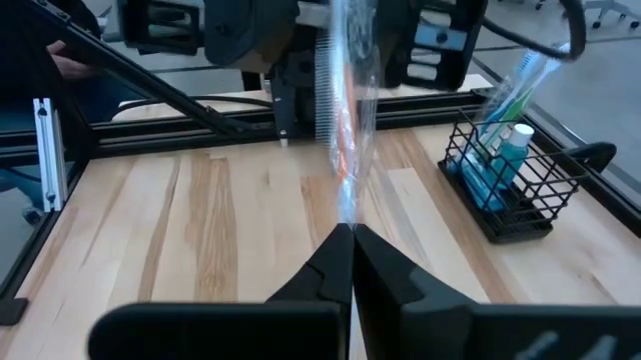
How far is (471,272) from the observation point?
36.5cm

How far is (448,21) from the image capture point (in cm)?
17.7

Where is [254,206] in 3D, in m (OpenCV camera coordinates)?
(-0.090, 0.035, 0.438)

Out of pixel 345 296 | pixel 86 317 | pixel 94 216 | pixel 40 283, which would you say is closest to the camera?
pixel 345 296

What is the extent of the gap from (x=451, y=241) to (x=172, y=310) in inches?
16.01

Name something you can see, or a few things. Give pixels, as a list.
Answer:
- clear-wrapped orange toothbrush [341,120]

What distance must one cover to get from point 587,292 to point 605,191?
17.5 cm

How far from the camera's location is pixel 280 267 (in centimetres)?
37.0

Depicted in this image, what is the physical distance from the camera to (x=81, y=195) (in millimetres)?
448

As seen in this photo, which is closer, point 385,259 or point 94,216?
point 385,259

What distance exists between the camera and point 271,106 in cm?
61.1

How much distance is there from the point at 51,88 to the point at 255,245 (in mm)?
346

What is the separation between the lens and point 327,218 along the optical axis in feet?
1.391

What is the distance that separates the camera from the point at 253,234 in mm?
404

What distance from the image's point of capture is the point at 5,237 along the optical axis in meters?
0.400

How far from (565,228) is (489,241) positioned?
4.24 inches

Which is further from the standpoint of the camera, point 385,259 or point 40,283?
point 40,283

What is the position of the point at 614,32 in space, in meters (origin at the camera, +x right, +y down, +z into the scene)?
(3.119, -1.575, 3.411)
